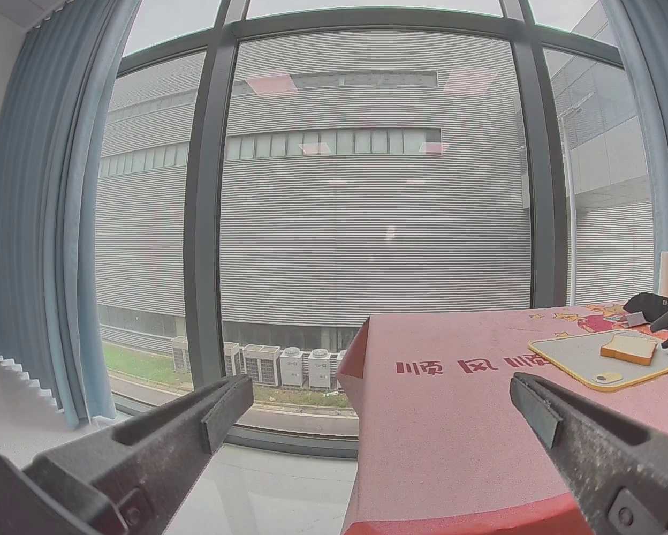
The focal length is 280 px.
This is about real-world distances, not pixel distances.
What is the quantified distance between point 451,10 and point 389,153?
79.9cm

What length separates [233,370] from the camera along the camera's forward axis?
126.1cm

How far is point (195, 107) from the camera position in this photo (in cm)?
105.8

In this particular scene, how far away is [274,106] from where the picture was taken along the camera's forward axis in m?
1.169

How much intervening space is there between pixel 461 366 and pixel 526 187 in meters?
1.050

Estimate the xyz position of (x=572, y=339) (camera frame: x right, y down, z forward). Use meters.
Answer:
(0.429, 0.143, 0.394)

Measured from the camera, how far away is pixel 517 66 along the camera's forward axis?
0.950 m

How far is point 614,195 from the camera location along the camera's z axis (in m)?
0.895

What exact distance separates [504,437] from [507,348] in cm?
25.0

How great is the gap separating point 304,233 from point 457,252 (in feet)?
2.147

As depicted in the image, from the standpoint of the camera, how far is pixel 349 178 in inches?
44.88

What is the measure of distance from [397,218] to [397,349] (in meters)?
0.763

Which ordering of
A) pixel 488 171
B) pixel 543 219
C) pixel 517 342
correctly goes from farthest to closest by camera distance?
pixel 488 171, pixel 543 219, pixel 517 342

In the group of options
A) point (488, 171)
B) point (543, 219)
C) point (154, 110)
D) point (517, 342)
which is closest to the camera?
point (517, 342)

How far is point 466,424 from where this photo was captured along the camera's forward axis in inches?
9.28

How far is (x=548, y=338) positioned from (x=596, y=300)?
967 mm

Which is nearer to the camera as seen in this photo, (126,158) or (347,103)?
(347,103)

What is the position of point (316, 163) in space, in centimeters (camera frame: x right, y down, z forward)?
(-8.3, -44.5, 115.8)

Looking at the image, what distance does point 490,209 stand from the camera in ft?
3.465

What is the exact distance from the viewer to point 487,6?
0.948 m

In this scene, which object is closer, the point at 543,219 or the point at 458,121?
the point at 543,219

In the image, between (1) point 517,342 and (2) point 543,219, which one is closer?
(1) point 517,342

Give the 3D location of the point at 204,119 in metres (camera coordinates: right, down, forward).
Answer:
(-0.570, -0.614, 1.056)
